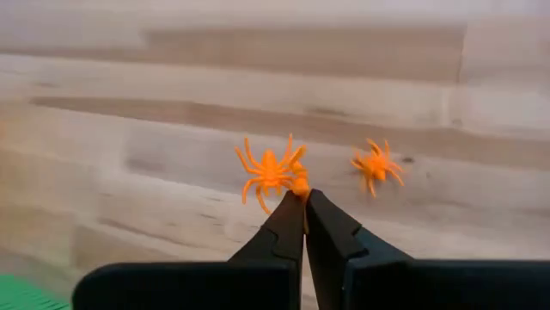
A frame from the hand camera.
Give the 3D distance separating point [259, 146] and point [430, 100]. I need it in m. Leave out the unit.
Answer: 0.112
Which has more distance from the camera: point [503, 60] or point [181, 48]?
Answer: point [181, 48]
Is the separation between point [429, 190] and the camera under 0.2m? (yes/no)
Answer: yes
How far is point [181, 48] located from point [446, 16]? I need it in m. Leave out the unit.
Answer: 0.183
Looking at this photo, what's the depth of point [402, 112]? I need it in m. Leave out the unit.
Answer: 0.168
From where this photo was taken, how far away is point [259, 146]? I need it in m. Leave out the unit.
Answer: 0.195
